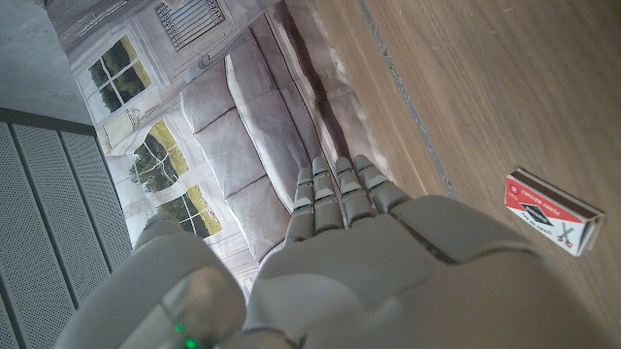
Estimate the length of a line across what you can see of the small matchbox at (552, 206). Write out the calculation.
True size ~ 3.4 cm
Edges: (539, 231), (561, 190)
Apparent size = sqrt((561 - 539)**2 + (231 - 190)**2) = 47 px
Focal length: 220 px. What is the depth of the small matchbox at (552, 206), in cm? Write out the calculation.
Distance from the camera = focal length * true size / apparent size = 220 * 3.4 / 47 = 15.9 cm
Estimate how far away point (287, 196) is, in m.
0.57
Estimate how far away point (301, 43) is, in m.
0.59
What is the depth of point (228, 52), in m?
0.61
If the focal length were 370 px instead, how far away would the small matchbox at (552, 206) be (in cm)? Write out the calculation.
Distance from the camera = focal length * true size / apparent size = 370 * 3.4 / 47 = 26.8 cm
